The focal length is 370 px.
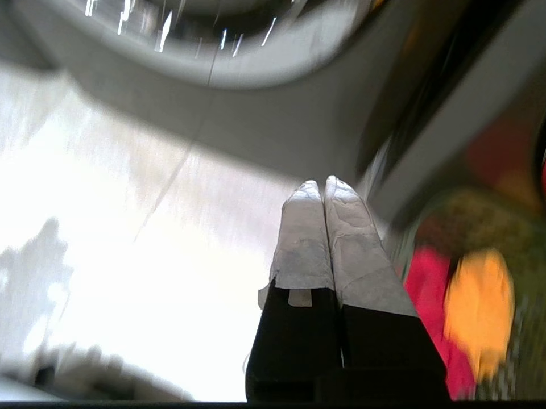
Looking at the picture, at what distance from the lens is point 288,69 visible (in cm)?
46.3

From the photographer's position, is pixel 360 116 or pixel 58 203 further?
pixel 58 203

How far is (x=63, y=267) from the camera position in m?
0.770

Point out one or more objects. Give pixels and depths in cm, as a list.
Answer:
- laundry [427, 279]: 61.7 cm

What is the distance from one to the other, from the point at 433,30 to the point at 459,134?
12.5cm

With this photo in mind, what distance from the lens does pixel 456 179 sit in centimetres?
49.4

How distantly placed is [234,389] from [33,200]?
577mm

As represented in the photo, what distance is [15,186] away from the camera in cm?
82.1

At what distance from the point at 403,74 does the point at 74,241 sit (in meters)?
0.705

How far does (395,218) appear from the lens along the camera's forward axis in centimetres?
68.7

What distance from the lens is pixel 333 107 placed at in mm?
505

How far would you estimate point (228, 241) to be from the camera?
77.8 centimetres

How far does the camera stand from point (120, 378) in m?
0.708

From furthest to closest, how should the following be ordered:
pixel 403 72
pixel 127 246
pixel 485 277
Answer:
1. pixel 127 246
2. pixel 485 277
3. pixel 403 72

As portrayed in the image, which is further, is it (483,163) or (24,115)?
(24,115)

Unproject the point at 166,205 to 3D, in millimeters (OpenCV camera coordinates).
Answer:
(-224, 3, 800)

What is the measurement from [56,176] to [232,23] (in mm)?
594

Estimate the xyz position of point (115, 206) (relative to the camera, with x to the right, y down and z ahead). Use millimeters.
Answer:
(-332, 5, 802)
